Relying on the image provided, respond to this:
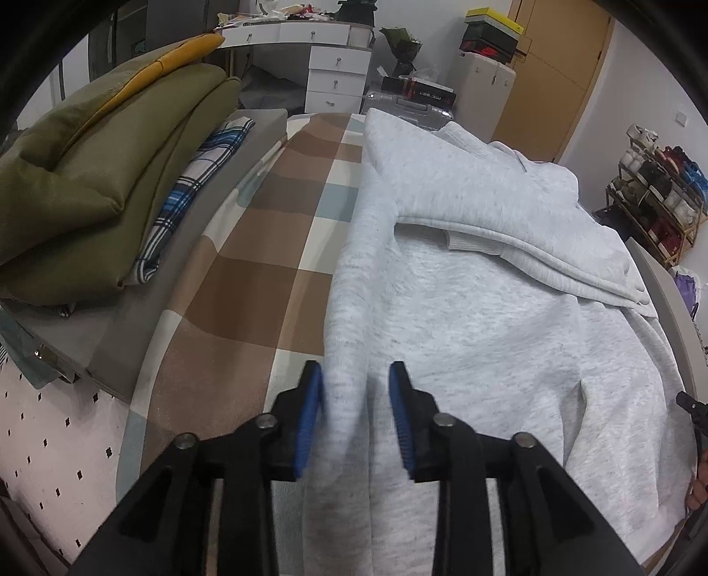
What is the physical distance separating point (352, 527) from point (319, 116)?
474 mm

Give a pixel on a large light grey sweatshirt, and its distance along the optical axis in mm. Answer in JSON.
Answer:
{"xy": [478, 309], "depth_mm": 171}

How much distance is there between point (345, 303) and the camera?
0.122m

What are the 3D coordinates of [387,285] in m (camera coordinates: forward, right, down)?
(0.162, 0.020, -0.010)

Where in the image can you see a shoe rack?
(654, 199)

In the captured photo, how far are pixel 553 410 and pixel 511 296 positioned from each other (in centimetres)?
9.3

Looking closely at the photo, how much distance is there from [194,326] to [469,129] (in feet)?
5.420

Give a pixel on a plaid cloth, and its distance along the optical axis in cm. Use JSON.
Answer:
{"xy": [190, 194], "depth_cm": 13.4}

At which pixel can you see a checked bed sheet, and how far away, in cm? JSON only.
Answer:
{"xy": [265, 266], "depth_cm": 17.5}

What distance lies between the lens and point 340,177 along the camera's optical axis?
25.8 cm

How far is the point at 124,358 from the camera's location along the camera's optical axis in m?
0.098

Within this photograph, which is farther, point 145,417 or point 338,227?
point 338,227

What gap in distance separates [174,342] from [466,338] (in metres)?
0.170

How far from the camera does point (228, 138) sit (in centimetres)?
18.0

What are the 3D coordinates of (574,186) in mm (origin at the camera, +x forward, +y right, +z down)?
(349, 410, -215)

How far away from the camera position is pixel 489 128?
1194 mm

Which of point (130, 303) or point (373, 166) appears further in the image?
point (373, 166)

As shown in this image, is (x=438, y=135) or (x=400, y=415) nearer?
(x=400, y=415)

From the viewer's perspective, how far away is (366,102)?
1.062 metres

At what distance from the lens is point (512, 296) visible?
0.612 ft

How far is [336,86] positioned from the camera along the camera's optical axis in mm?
1149
